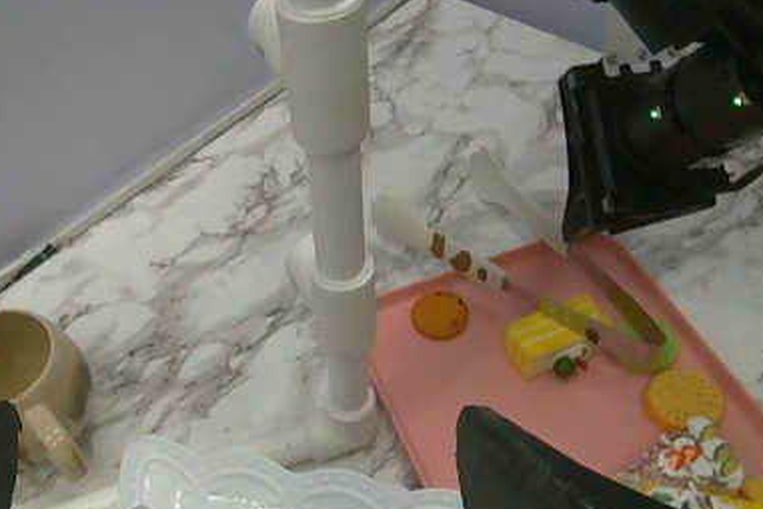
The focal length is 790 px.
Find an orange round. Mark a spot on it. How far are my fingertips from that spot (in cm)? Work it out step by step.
Where the fingertips would meet: pixel (235, 424), depth ~ 14.9 cm
Orange round: pixel (439, 313), depth ~ 58.9 cm
Forward = object depth - fingertip depth = 58.9 - 14.9 = 44.0 cm
Right of the fingertips ~ 13.3 cm
Down from the fingertips ~ -2.7 cm
Straight-line distance = sqrt(forward**2 + right**2 + down**2) = sqrt(44.0**2 + 13.3**2 + (-2.7)**2) = 46.0 cm
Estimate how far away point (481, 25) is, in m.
0.814
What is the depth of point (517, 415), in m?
0.533
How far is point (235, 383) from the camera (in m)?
0.587
